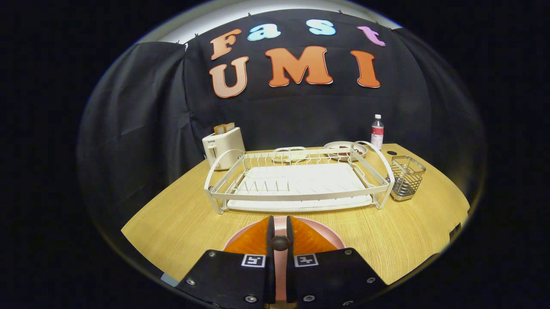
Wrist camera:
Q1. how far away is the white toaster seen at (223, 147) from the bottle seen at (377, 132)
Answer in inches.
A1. 25.8 inches.

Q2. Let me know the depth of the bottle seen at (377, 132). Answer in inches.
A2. 19.8 inches.

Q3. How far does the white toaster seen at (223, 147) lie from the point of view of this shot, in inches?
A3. 20.2 inches.

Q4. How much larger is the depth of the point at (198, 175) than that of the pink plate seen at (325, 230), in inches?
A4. 12.9 inches.

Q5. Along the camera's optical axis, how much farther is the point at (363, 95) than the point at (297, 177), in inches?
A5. 6.7 inches.

